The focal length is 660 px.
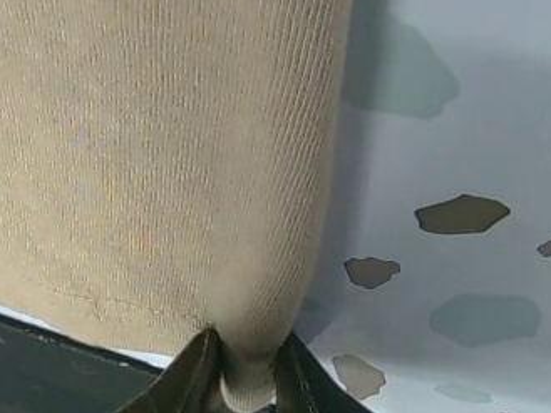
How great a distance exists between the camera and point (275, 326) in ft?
0.42

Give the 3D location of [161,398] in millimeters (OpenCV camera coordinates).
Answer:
(-17, 29, 98)

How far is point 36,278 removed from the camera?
0.15 metres

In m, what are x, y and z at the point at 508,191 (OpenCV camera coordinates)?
(0.033, -0.002, 0.094)

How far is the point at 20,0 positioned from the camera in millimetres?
93

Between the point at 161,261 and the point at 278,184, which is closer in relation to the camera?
the point at 278,184

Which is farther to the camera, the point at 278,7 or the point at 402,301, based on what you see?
the point at 402,301

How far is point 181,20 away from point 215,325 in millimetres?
70

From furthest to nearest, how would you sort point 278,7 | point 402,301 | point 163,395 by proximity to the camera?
point 402,301 > point 163,395 > point 278,7

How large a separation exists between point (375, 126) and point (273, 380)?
64 millimetres

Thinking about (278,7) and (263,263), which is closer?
(278,7)

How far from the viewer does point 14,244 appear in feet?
0.46

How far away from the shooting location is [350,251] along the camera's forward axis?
0.378 feet

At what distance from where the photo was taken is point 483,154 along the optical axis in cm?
9.0

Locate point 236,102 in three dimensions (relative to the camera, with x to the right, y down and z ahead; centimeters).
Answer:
(-0.5, -1.4, 9.4)

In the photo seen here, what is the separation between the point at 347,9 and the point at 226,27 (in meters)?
0.02

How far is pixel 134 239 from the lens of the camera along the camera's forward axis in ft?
0.41

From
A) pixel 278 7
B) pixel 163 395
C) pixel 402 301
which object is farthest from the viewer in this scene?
pixel 402 301

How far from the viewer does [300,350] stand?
0.410 feet

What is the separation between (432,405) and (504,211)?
0.225ft

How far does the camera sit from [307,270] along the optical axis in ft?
0.38

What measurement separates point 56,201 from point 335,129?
0.192ft

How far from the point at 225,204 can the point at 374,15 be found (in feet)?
0.14
